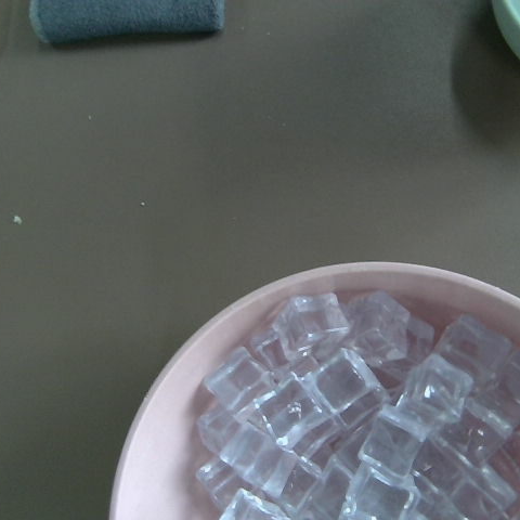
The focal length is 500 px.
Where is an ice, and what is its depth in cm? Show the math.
Pixel: (241, 379)
Endpoints: (219, 400), (258, 363)
Apparent size = sqrt((258 - 219)**2 + (400 - 363)**2) = 54 px
True size ~ 2.4 cm
Distance = focal length * true size / apparent size = 500 * 2.4 / 54 = 22.2 cm
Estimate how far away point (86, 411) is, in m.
0.297
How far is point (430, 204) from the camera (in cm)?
28.1
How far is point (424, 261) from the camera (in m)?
0.279
